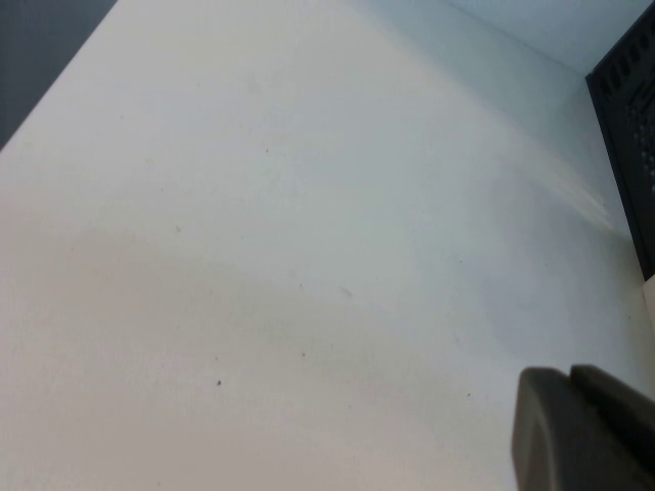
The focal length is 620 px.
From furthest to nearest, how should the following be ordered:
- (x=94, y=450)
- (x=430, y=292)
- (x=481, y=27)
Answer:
(x=481, y=27) → (x=430, y=292) → (x=94, y=450)

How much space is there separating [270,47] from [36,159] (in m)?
0.177

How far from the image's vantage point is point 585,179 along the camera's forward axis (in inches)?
18.28

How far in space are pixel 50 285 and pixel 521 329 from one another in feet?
0.755

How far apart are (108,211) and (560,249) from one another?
0.897ft

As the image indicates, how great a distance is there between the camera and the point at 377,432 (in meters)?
0.253

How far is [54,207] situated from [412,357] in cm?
16.7

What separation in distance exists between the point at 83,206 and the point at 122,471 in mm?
111

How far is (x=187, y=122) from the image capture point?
313 millimetres

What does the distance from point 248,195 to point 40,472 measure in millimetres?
153

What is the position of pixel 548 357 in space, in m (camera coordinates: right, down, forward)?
(0.117, 0.054, 0.325)

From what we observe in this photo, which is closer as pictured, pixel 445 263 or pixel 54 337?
pixel 54 337

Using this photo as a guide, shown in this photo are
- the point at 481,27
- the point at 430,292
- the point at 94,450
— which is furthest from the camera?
the point at 481,27

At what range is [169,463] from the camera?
0.690ft

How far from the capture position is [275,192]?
0.311m

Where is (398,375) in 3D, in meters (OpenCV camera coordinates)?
(0.033, 0.054, 0.275)

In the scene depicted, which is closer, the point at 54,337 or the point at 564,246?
the point at 54,337

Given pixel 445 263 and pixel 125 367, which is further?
pixel 445 263

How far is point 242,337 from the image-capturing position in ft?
0.826

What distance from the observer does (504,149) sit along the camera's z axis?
17.21 inches

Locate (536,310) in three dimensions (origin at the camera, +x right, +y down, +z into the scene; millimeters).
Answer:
(118, 31, 345)

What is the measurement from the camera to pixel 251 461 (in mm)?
223

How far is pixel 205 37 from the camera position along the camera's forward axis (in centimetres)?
36.3
